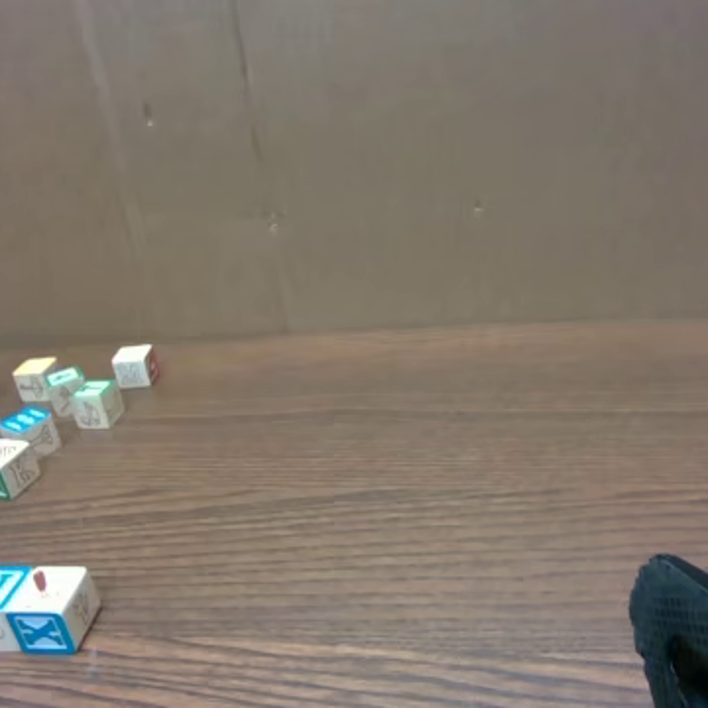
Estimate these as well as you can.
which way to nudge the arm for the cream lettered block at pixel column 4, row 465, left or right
The answer is left.
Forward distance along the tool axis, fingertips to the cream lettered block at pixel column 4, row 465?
It's 295 mm.
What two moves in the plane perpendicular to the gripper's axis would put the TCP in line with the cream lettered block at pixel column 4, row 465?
It's 227 mm left and 183 mm down in the gripper's frame.
